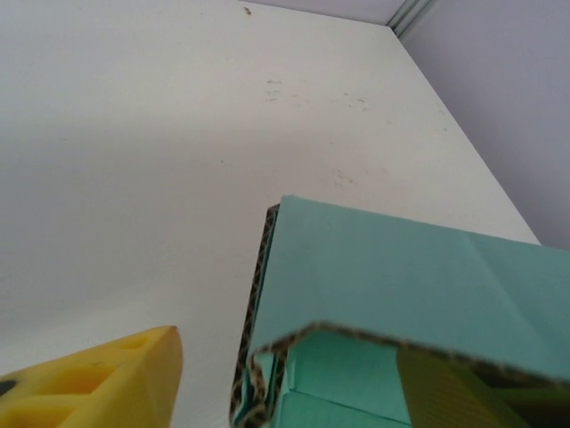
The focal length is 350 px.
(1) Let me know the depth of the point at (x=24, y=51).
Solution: The point at (x=24, y=51) sits about 26.8 centimetres away.
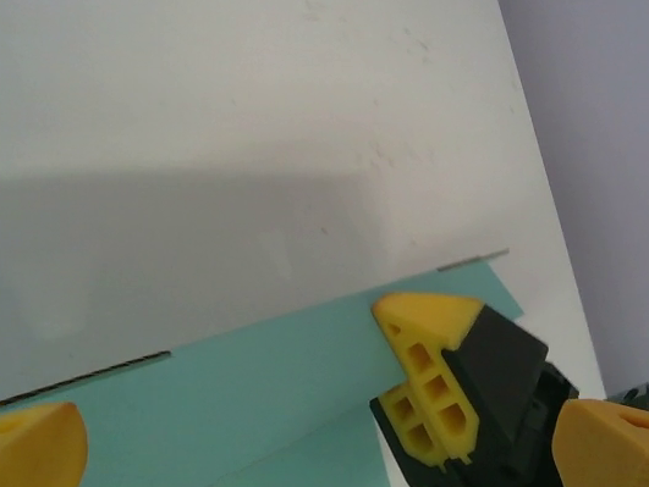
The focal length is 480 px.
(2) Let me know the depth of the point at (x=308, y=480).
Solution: The point at (x=308, y=480) sits about 27.8 centimetres away.
